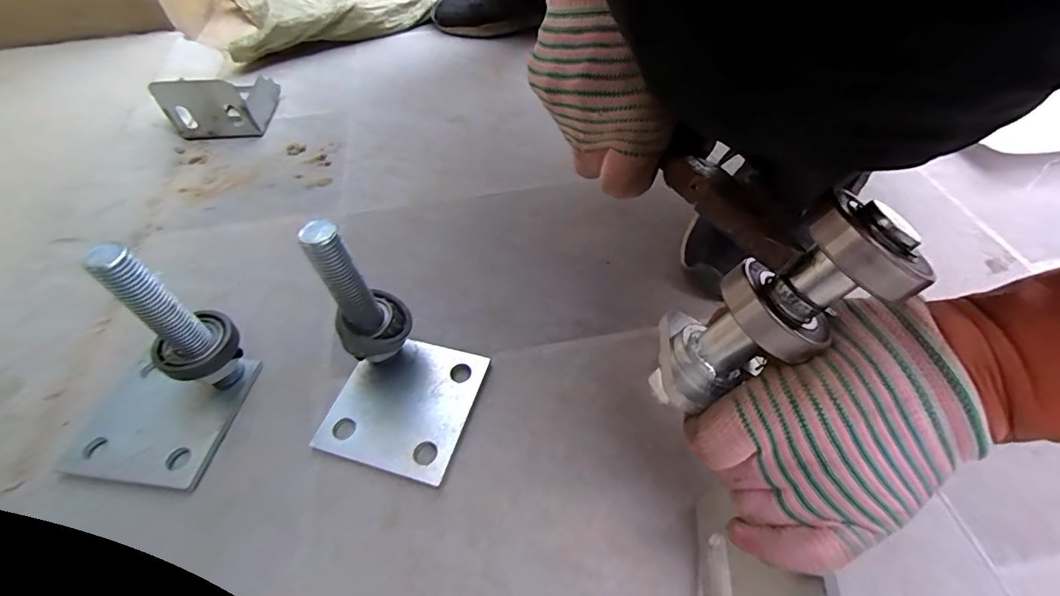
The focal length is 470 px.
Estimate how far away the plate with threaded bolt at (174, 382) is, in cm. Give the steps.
Endpoints: (122, 246), (94, 479)
Actual size: about 15.0 cm
Size in the image = sqrt((122 - 94)^2 + (479 - 246)^2) = 235 px
Distance from the camera = focal length * actual size / size in the image = 470 * 15.0 / 235 = 30.0 cm
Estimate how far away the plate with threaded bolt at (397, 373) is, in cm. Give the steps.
Endpoints: (333, 223), (333, 455)
Actual size: about 14.5 cm
Size in the image = 455 - 223 = 232 px
Distance from the camera = focal length * actual size / size in the image = 470 * 14.5 / 232 = 29.4 cm
